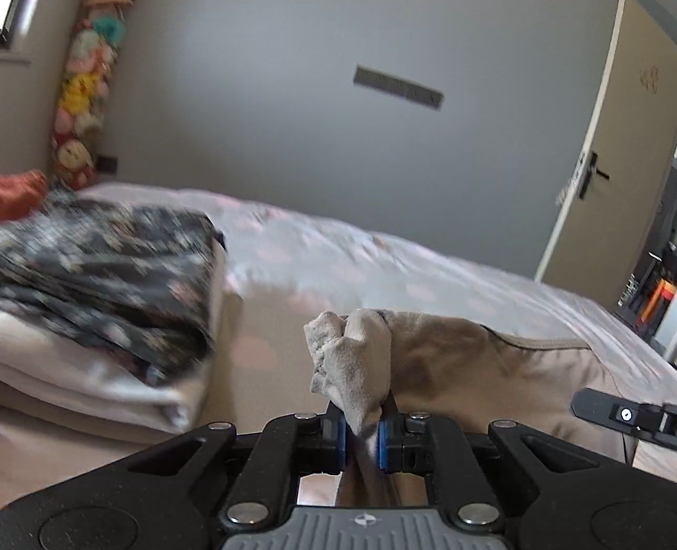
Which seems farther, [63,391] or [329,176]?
[329,176]

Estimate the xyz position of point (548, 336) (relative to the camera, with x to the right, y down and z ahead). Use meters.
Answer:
(0.463, 0.130, 0.774)

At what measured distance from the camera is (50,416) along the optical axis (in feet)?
0.812

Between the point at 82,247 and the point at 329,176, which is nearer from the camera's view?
the point at 82,247

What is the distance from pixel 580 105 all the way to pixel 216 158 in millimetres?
1858

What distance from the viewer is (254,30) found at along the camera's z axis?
60.63 inches

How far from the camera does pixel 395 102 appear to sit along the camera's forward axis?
170.0 cm

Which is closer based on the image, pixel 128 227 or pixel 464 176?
pixel 128 227

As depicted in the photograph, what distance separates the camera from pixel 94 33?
4.203ft

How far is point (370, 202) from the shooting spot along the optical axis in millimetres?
1847

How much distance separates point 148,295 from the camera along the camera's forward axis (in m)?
0.284

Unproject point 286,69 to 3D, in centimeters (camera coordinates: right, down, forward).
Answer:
(-24.6, -94.3, 162.3)

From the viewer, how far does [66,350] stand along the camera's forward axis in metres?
0.241

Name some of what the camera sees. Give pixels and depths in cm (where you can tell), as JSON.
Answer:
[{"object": "door", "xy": [620, 164], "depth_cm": 166.0}, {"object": "beige garment", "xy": [473, 364]}]

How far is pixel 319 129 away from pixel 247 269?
4.069ft

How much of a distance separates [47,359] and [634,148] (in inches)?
95.91

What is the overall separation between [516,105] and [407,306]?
1.512 meters

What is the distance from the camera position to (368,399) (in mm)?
118
